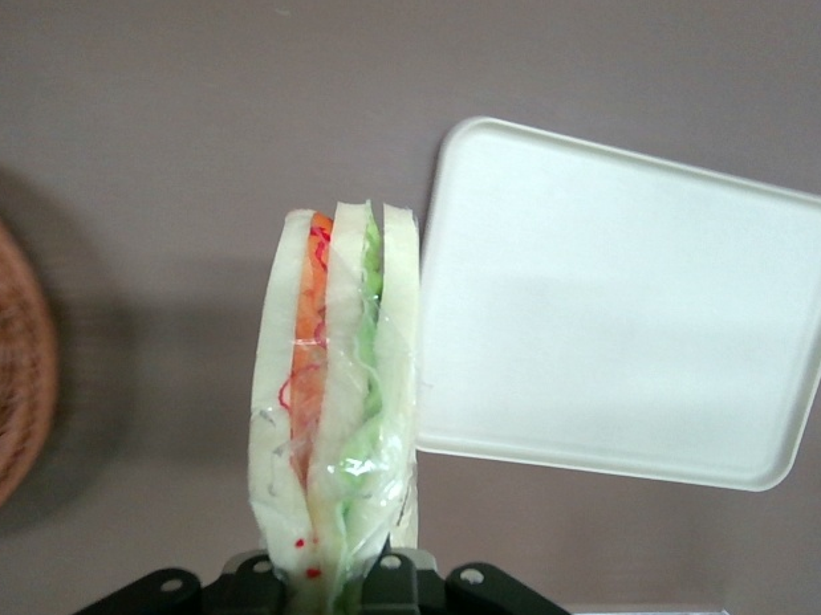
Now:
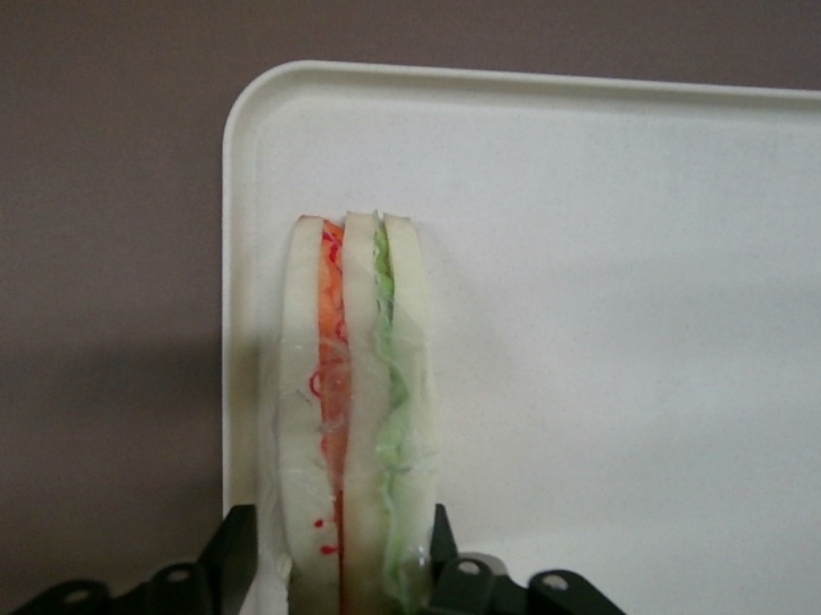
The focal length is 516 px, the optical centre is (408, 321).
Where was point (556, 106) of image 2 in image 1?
[609, 161]
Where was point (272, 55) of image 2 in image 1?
[471, 107]
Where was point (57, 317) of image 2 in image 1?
hidden
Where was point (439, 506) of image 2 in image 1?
on the gripper
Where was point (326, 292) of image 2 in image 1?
moved
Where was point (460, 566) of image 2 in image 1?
on the gripper
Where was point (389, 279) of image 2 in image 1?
moved
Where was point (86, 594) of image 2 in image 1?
on the gripper
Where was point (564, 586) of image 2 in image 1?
on the gripper
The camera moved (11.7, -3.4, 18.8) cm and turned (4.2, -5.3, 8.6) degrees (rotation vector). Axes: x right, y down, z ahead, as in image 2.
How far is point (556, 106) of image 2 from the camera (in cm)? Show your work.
Match in image 1: (609, 161)
Lens distortion: small
With the camera's turn undone = (609, 161) rotated by (-4.2, 5.3, -8.6) degrees = (636, 164)
Disparity in x = 636 - 556 = 80 px
Pixels from centre = 636 - 408 = 228 px
Depth = (focal length * move right - pixels from centre * move ahead) / disparity = (516 * 11.7 - 228 * 18.8) / 80 = (6037.2 - 4286.4) / 80 = 1750.8 / 80 = 21.9 cm
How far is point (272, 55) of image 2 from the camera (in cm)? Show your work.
Match in image 1: (471, 107)
Lens distortion: small
With the camera's turn undone = (471, 107) rotated by (-4.2, 5.3, -8.6) degrees = (488, 137)
Disparity in x = 488 - 272 = 216 px
Pixels from centre = 488 - 408 = 80 px
Depth = (focal length * move right - pixels from centre * move ahead) / disparity = (516 * 11.7 - 80 * 18.8) / 216 = (6037.2 - 1504) / 216 = 4533.2 / 216 = 21.0 cm
